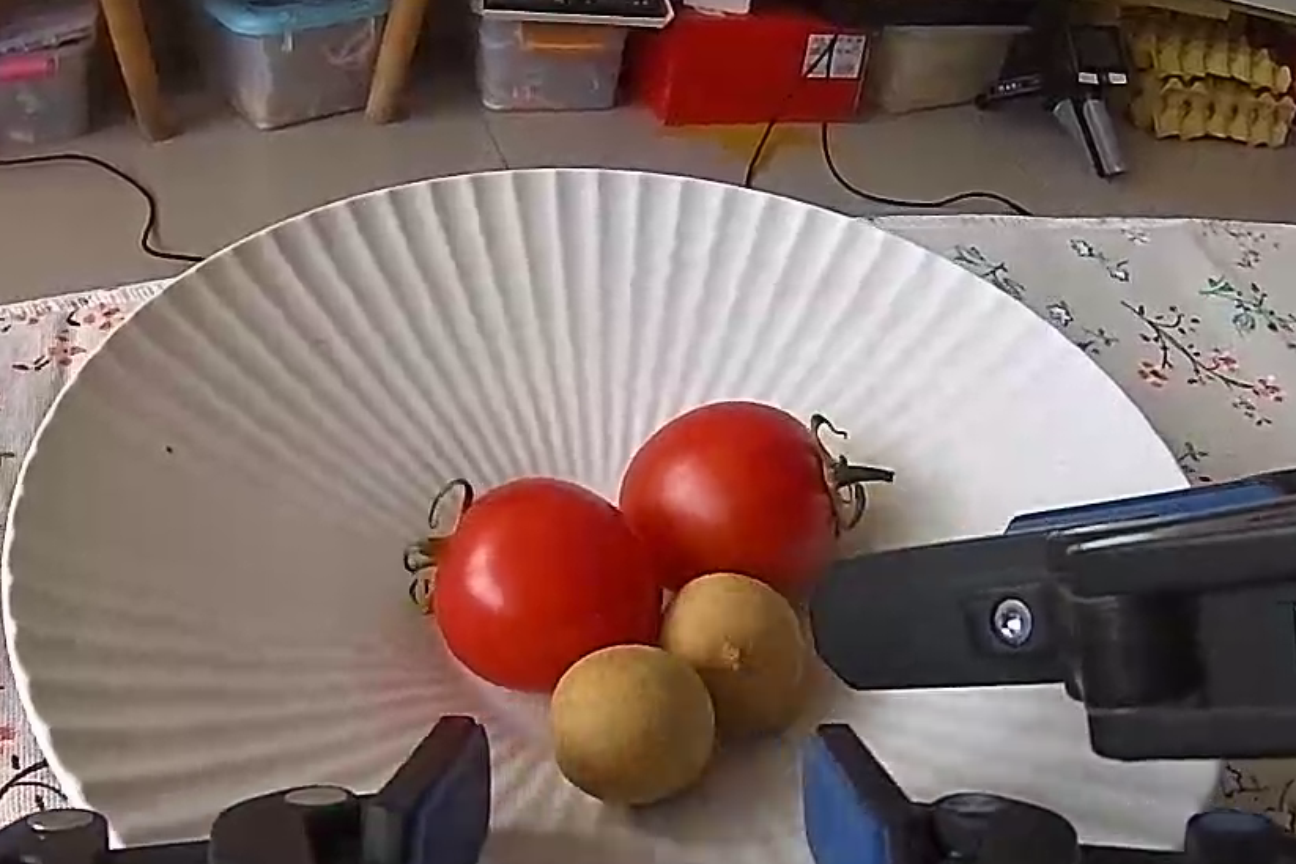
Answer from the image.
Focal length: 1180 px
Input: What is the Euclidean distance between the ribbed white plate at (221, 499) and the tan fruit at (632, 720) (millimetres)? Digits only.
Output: 86
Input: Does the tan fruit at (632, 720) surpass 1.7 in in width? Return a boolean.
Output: False
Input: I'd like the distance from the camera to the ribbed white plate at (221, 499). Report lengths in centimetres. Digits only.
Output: 20
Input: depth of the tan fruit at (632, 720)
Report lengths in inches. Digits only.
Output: 6
